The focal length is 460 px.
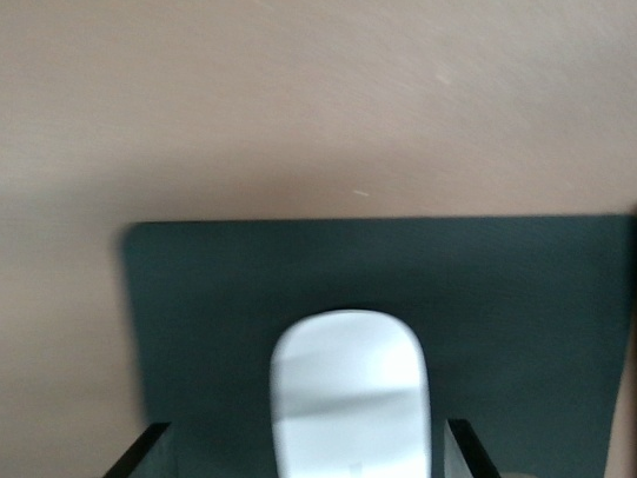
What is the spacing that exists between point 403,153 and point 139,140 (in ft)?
0.319

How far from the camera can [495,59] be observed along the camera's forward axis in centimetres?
16.2

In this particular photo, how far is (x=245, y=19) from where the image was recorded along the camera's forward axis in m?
0.161

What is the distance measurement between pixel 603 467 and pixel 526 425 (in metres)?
0.045

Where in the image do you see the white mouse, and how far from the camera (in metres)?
(350, 418), 0.174 metres

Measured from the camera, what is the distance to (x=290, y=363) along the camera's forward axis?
0.176 meters

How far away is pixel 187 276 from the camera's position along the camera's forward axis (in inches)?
7.21

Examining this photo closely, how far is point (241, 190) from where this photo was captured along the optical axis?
175mm

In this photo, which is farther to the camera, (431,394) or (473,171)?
(431,394)

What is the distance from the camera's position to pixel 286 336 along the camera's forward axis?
0.189m

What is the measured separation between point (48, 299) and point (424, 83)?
16.9cm

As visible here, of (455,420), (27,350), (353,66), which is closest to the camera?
(455,420)

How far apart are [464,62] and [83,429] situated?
21.7cm

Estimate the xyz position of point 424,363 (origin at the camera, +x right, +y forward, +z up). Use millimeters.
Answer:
(45, 190, -53)

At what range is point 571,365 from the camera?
0.188m

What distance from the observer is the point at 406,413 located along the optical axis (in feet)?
0.570

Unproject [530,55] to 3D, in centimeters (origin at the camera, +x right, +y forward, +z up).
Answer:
(7.6, 16.1, 6.5)

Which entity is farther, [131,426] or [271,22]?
[131,426]
